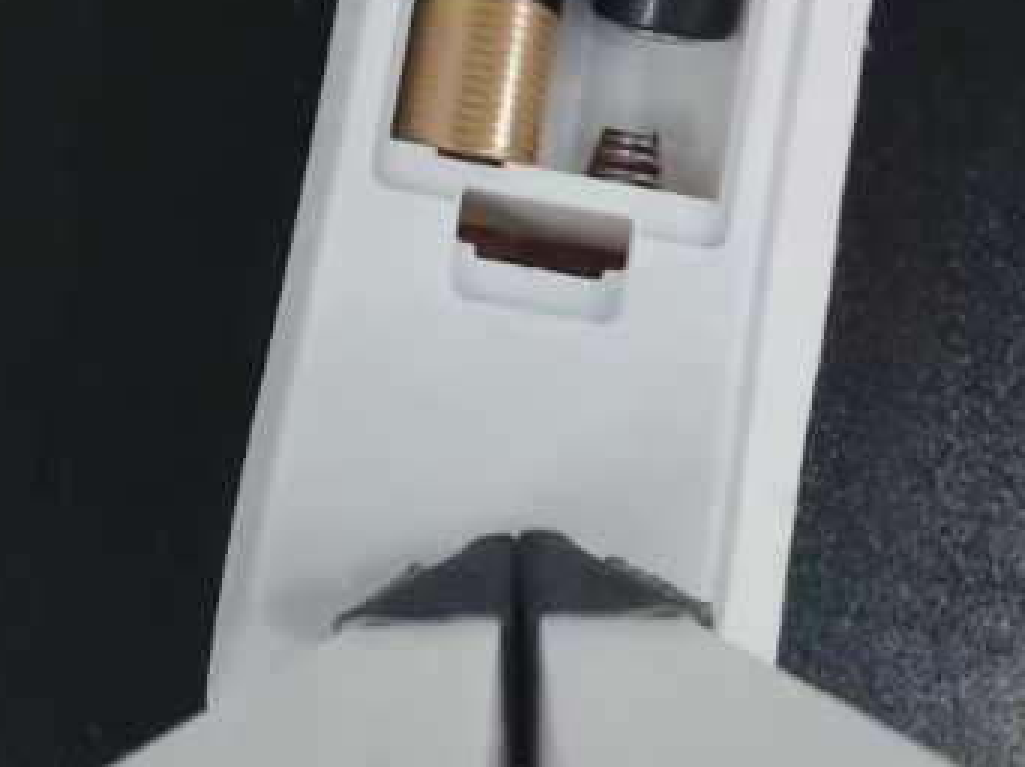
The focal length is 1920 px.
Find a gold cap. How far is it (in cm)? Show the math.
Pixel: (481, 55)
Opposite edges: (409, 59), (551, 84)
Size in the image = √((551 − 409)² + (84 − 59)²) = 144 px
True size ≈ 1.3 cm
Distance from the camera = focal length × true size / size in the image = 1920 × 1.3 / 144 = 17.3 cm
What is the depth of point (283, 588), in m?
0.165
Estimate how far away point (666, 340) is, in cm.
17.1
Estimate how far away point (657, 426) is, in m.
0.169
